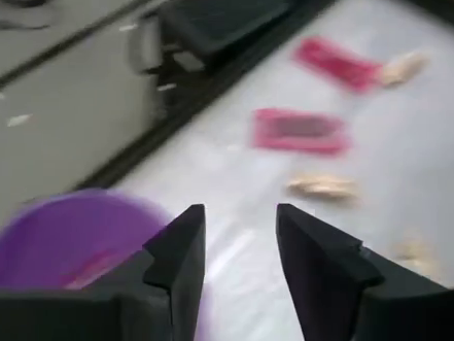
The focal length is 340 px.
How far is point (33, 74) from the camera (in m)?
1.498
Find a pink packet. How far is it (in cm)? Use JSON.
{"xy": [288, 129], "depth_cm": 40.6}
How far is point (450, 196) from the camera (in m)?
0.379
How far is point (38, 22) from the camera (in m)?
1.666
